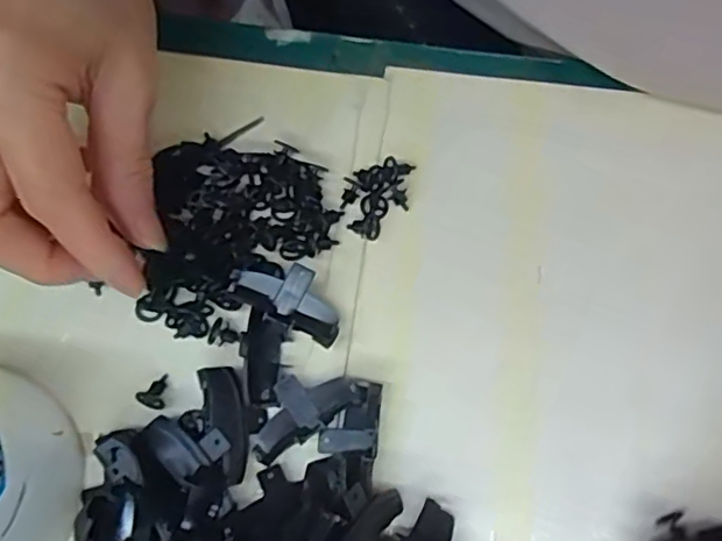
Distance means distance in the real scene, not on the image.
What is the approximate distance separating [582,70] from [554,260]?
86mm

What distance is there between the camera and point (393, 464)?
232 mm

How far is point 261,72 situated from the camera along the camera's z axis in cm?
28.0

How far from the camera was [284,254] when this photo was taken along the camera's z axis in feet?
0.83

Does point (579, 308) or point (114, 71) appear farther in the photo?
point (579, 308)

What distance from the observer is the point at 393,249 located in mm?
256

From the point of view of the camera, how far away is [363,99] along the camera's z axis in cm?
27.6

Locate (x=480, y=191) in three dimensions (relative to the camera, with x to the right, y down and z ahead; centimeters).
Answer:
(4.8, -3.2, 25.8)

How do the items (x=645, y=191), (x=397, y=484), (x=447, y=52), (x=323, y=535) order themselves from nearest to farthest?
(x=323, y=535) → (x=397, y=484) → (x=645, y=191) → (x=447, y=52)

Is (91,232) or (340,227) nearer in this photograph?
(91,232)

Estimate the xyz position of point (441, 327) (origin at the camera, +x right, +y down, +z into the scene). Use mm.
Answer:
(31, 21, 245)

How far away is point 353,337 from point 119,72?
0.12 meters

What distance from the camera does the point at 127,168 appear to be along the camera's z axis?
22.3 centimetres

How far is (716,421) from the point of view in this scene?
23.5cm

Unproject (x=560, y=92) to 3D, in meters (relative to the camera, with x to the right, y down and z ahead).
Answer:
(0.083, -0.074, 0.267)

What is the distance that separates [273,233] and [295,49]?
85 millimetres

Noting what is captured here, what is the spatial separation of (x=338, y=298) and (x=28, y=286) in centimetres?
12.0

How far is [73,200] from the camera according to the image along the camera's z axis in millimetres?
200

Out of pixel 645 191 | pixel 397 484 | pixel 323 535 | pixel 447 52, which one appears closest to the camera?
pixel 323 535

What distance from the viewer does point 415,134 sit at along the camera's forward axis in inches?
10.57

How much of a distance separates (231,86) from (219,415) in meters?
0.14

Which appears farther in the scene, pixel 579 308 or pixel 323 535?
pixel 579 308

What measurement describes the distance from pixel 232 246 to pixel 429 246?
0.07m
